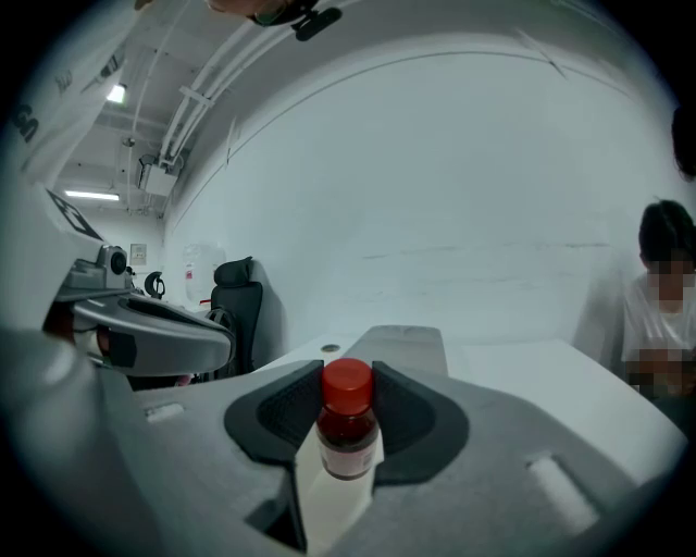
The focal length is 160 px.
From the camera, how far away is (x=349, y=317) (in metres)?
0.640

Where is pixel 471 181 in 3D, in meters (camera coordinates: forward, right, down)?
(0.436, 0.412, -0.326)

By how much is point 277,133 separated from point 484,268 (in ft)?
4.426

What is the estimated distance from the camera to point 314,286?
707 mm

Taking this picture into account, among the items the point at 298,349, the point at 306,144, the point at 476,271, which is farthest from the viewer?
the point at 306,144

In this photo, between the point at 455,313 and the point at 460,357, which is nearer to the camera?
the point at 460,357

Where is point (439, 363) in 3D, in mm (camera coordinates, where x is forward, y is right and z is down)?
(253, 161, 155)

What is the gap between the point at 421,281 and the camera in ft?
1.718

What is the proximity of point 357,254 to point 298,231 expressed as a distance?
1.056ft

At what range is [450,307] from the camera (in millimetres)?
485

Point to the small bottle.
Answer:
(348, 428)

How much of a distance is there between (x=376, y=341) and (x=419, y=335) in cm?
11.1

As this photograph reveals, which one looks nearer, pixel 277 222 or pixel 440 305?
pixel 440 305

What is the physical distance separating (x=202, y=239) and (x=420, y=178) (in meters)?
1.910

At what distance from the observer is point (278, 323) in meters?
0.817

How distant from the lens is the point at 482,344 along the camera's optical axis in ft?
1.431

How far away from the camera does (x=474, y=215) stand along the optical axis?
0.442m

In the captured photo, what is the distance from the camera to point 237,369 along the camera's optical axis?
0.654m
